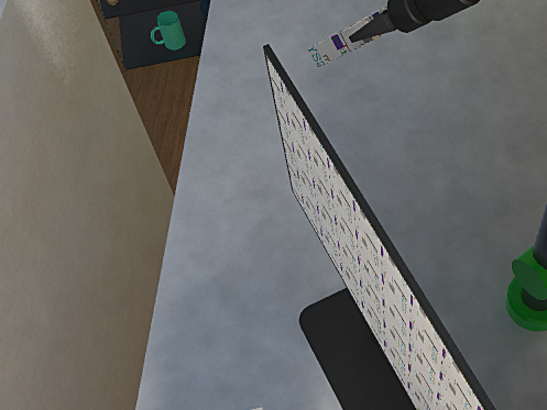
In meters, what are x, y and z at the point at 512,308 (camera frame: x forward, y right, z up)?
(1.207, 0.355, -0.154)

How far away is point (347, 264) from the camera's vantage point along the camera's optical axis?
1.124 metres

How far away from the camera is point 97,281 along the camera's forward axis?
1819 mm

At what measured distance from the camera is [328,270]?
1315mm

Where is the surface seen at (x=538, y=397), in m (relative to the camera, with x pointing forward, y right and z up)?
(1.164, 0.381, -0.277)

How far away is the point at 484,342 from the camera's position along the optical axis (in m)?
1.218

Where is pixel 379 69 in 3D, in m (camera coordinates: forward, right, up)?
(1.520, 0.196, 0.252)

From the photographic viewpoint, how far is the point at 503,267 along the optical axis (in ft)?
4.191

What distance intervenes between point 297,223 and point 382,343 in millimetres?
309

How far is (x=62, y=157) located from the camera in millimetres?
1627

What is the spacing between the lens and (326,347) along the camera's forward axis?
1.236 meters

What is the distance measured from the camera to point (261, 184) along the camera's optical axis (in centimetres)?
141.9

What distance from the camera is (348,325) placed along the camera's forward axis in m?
1.250

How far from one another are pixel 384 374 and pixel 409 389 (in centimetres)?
12.4
